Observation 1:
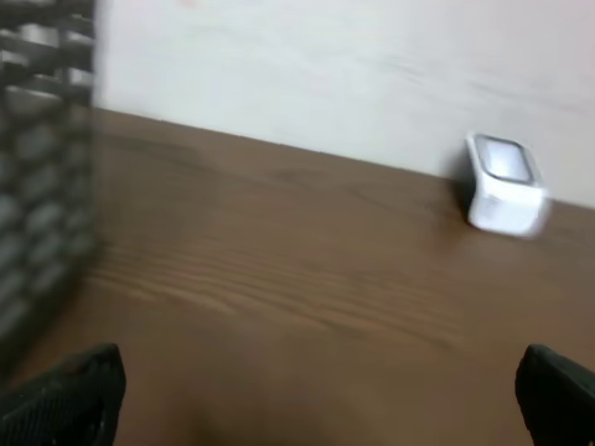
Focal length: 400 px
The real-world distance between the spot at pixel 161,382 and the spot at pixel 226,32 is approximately 43.9 cm.
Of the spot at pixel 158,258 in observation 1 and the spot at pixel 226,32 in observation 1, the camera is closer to the spot at pixel 158,258 in observation 1.
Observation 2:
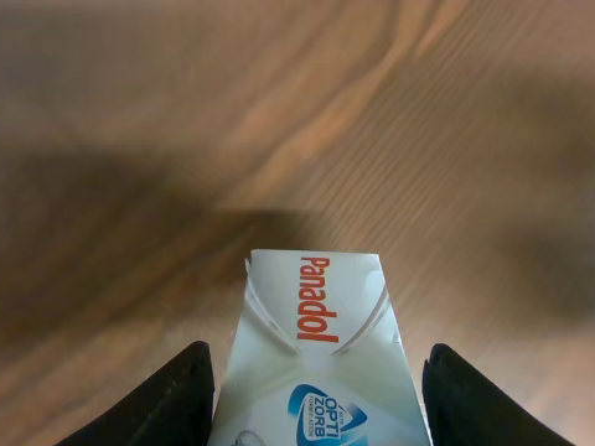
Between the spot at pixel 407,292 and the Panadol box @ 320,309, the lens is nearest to the Panadol box @ 320,309.
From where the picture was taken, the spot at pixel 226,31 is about 20.5 cm away.
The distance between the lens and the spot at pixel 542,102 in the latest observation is 22.1 cm.
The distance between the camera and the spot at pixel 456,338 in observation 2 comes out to 19.0 cm.
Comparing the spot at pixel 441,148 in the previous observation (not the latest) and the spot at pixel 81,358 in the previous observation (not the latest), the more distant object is the spot at pixel 441,148 in the previous observation (not the latest).
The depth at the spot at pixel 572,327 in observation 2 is 19.9 cm.
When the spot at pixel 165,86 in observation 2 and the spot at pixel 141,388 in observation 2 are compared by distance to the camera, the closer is the spot at pixel 141,388 in observation 2.
